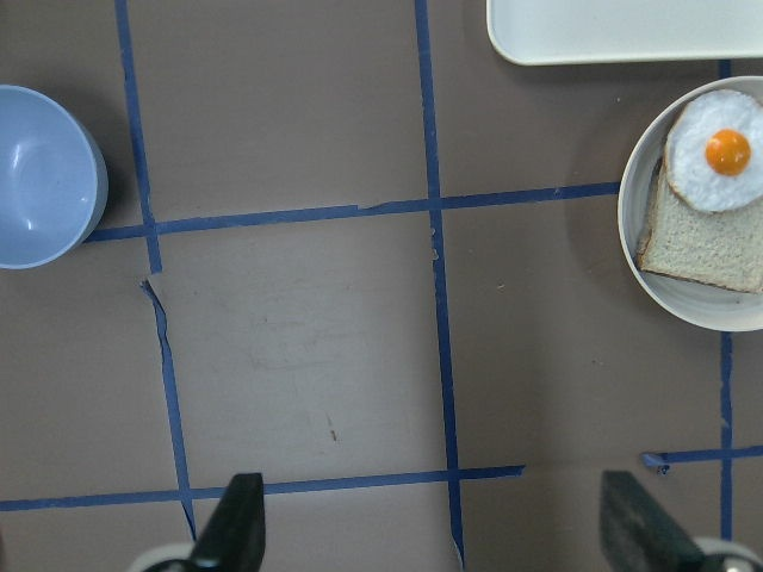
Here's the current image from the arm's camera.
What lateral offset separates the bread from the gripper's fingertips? Right by 24.8 cm
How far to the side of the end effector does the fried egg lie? Right by 23.6 cm
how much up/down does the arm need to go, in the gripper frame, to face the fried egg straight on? Up by 13.4 cm
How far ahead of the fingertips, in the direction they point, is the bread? About 29.0 cm
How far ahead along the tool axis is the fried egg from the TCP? About 27.9 cm
